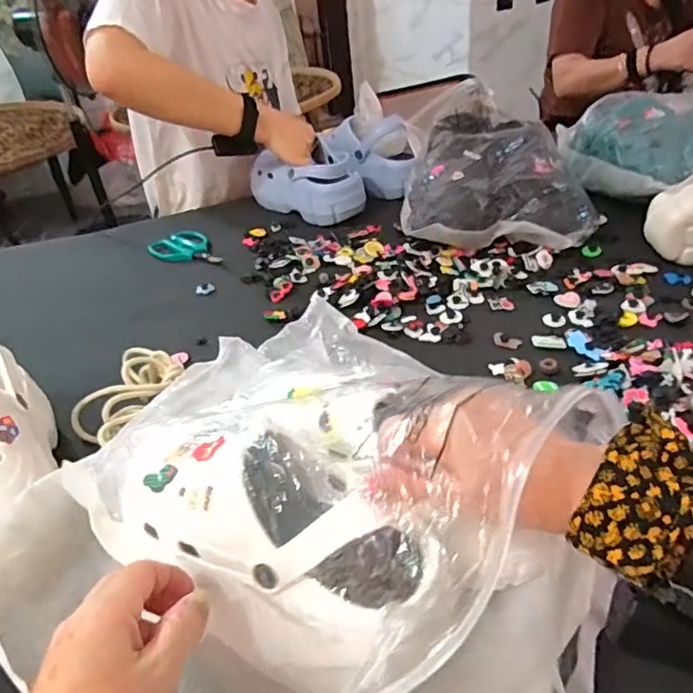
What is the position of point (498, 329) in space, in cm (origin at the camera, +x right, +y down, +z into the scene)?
(17.4, -1.9, 64.4)

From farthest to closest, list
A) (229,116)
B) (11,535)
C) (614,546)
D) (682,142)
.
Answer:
(229,116) → (682,142) → (11,535) → (614,546)

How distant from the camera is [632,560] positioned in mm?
263

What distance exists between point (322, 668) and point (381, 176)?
81.5cm

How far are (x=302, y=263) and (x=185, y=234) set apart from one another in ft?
0.777

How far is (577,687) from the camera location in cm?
33.6

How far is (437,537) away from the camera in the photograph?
0.269 metres

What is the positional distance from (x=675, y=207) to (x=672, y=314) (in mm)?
145

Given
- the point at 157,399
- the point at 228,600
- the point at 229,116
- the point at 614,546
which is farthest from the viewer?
the point at 229,116

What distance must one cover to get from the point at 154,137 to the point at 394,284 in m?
0.606

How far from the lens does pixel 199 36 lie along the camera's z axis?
0.946 metres

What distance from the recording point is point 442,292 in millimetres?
720

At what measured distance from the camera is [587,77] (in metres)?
1.440

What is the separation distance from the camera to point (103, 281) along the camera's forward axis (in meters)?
0.804

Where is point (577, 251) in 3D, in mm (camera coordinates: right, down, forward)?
(324, -133, 785)

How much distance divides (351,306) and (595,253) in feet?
1.157

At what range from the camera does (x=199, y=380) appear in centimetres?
52.2

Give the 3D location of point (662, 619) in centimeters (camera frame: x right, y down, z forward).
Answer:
(15.9, 13.8, 28.3)

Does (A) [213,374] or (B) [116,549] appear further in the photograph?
(A) [213,374]

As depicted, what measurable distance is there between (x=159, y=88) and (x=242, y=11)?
0.375 m

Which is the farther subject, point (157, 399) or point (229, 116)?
point (229, 116)

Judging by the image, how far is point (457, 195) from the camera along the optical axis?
29.61 inches
